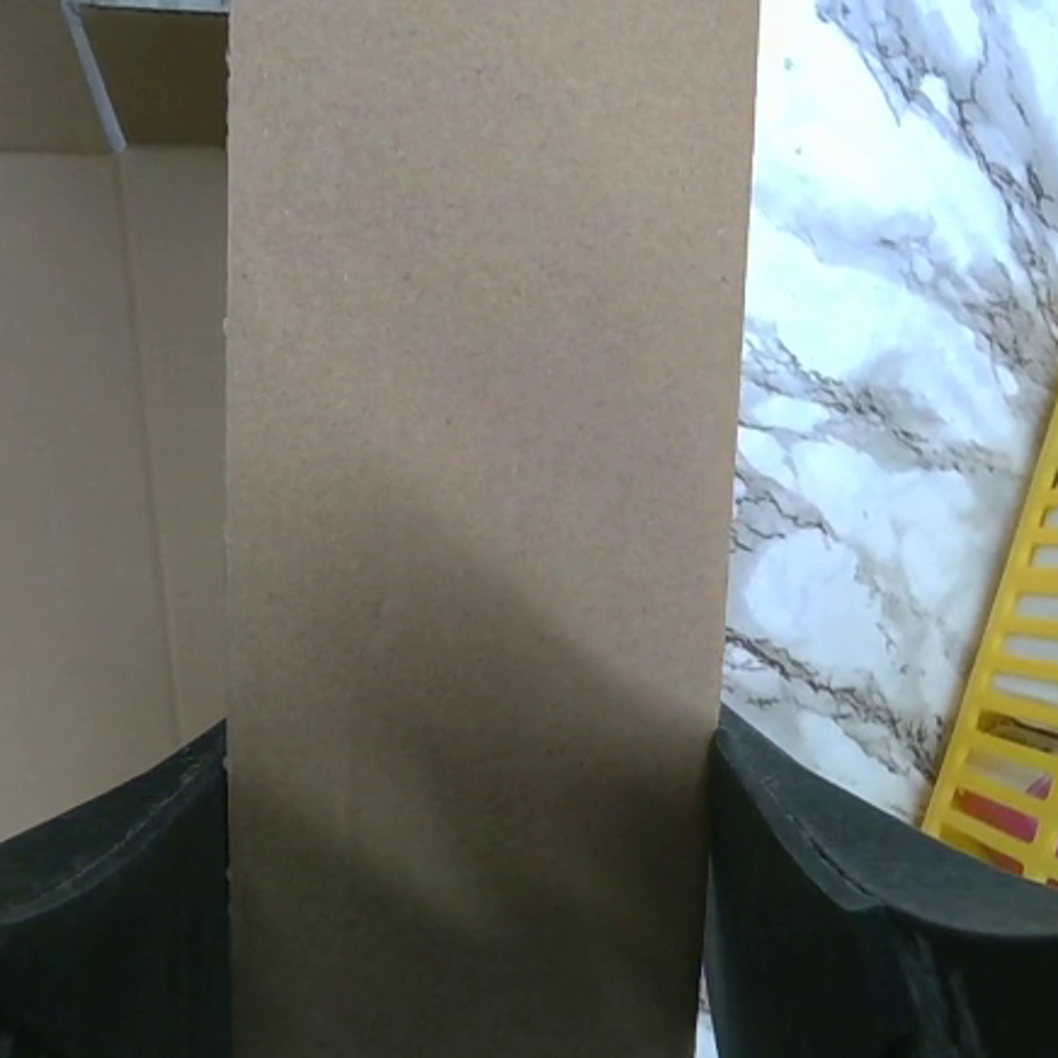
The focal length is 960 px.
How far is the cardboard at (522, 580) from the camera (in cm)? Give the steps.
True span ≈ 5.8 cm
Edges: (228, 579), (723, 582)
Span in pixels = √((723 − 228)² + (582 − 579)²) = 495 px
Distance from the camera = focal length × true span / span in pixels = 960 × 5.8 / 495 = 11.2 cm
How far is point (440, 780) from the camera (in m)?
0.115
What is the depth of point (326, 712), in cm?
11.2
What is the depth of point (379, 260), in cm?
10.6
